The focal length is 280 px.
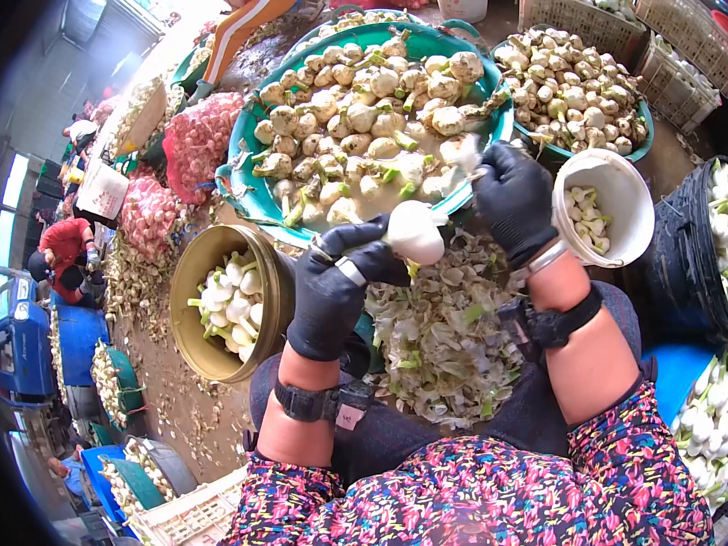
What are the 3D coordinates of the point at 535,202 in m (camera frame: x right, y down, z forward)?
(0.138, -0.058, 0.191)

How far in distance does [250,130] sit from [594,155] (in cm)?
77.3

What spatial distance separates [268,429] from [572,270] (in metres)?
0.34

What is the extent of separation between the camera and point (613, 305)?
0.22 meters

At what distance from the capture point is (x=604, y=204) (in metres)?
0.53

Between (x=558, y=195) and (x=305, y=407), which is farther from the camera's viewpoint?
(x=558, y=195)

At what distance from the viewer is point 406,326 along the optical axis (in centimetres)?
59.6

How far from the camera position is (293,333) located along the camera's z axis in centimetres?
25.8

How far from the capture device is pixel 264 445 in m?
0.26

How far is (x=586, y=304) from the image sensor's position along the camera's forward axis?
18.1 centimetres

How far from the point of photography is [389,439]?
0.36 meters

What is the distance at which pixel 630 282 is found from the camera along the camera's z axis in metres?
0.47

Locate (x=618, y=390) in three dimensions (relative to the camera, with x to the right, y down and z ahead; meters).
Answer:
(0.220, 0.107, 0.154)

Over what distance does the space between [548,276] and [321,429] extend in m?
0.27

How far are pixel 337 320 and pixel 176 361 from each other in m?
1.13

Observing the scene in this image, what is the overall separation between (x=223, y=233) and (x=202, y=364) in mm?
294

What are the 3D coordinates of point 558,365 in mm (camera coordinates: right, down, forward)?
(176, 87, 202)

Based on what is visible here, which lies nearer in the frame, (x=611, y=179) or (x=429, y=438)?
(x=429, y=438)

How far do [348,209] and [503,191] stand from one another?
283 millimetres

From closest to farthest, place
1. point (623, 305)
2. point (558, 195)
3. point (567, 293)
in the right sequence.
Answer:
point (567, 293), point (623, 305), point (558, 195)

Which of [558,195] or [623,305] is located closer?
[623,305]

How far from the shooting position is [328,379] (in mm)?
273

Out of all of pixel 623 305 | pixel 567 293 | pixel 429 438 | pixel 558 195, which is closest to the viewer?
pixel 567 293
